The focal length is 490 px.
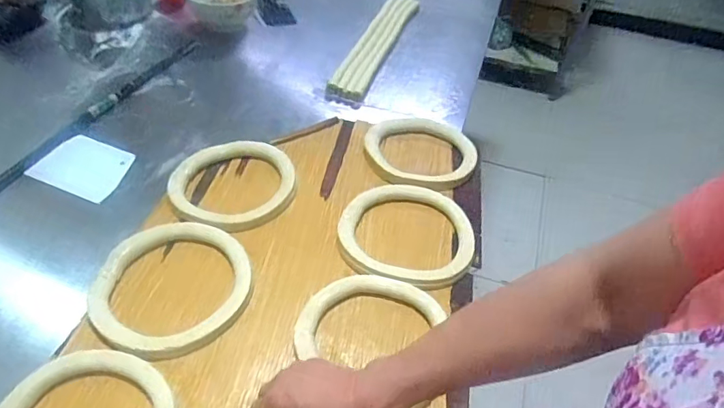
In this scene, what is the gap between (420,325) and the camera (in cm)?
58.0

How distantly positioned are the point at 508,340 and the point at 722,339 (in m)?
0.16

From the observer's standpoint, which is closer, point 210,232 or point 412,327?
point 412,327

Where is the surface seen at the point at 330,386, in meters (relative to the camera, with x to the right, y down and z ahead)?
(-0.025, 0.150, 0.400)

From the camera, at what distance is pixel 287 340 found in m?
0.56

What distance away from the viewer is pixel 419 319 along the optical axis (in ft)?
1.92

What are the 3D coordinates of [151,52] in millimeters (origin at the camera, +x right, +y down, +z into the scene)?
(-420, -302, 969)

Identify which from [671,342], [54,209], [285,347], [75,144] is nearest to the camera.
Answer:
[671,342]

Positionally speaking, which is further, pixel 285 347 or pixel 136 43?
pixel 136 43

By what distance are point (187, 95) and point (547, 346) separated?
755mm

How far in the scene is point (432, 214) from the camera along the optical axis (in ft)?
2.33

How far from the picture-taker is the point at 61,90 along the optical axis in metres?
0.87

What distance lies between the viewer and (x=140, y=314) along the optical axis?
57.4cm

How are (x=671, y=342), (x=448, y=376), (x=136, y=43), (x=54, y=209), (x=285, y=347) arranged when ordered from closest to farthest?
(x=671, y=342), (x=448, y=376), (x=285, y=347), (x=54, y=209), (x=136, y=43)

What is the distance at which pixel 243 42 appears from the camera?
3.548 feet

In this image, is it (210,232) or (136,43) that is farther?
(136,43)

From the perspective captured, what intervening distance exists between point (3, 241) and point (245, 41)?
626 millimetres

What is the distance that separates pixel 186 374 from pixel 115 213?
0.29 m

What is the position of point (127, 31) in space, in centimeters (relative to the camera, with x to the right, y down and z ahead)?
(-48.9, -35.9, 101.6)

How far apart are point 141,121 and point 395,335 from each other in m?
0.57

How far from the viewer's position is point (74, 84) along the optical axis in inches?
34.58

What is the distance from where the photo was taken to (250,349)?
0.55m

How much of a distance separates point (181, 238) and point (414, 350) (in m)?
0.38
